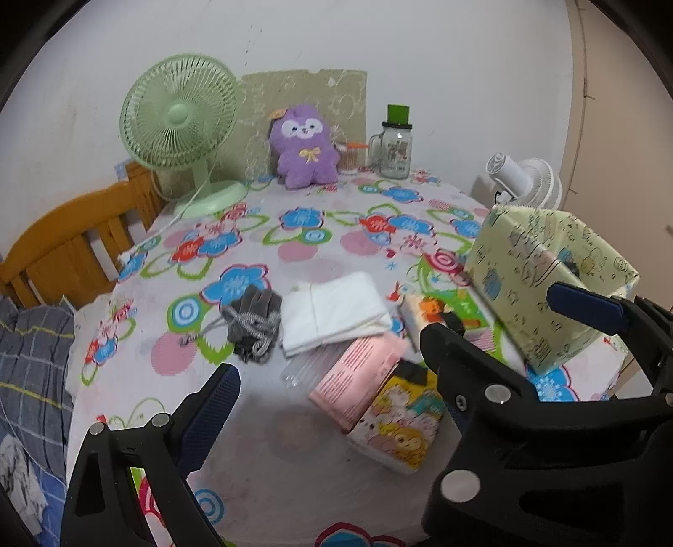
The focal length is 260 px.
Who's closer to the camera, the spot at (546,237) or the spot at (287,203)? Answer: the spot at (546,237)
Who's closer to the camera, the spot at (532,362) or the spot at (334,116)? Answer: the spot at (532,362)
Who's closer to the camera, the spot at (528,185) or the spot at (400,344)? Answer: the spot at (400,344)
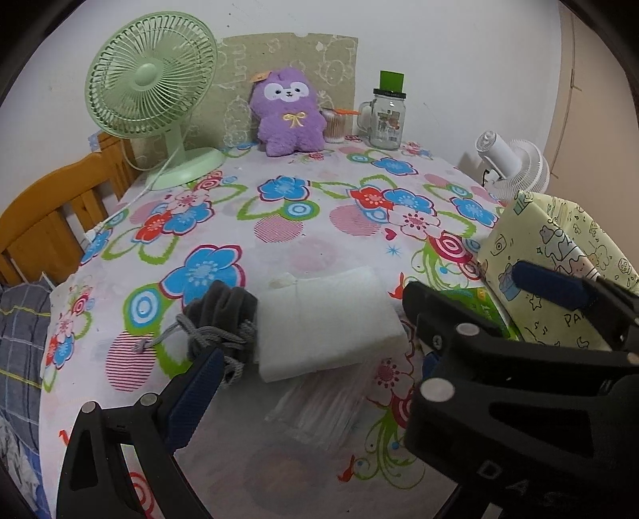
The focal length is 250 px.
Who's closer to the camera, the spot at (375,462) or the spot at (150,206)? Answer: the spot at (375,462)
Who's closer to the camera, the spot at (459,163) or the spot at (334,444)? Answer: the spot at (334,444)
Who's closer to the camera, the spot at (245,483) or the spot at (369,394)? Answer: the spot at (245,483)
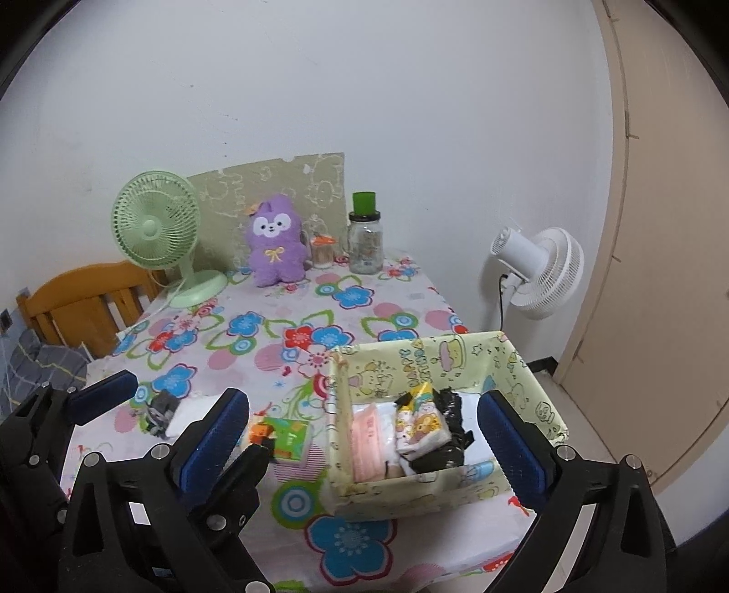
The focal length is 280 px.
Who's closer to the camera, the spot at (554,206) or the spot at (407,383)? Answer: the spot at (407,383)
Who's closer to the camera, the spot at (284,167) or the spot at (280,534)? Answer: the spot at (280,534)
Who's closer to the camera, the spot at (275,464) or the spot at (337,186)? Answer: the spot at (275,464)
